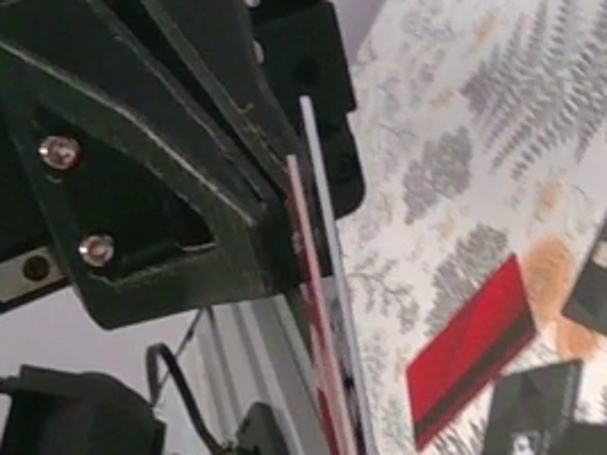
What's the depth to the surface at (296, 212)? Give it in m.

I'd estimate 0.144 m.

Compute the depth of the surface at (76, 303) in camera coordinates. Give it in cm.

77.7 cm, roughly.

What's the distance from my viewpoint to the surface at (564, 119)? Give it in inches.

Roughly 16.8 in from the viewpoint.

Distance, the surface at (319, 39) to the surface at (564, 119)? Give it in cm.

21.8 cm or so.

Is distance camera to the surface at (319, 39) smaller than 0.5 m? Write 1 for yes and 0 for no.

1

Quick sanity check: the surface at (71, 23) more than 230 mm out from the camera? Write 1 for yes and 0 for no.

0

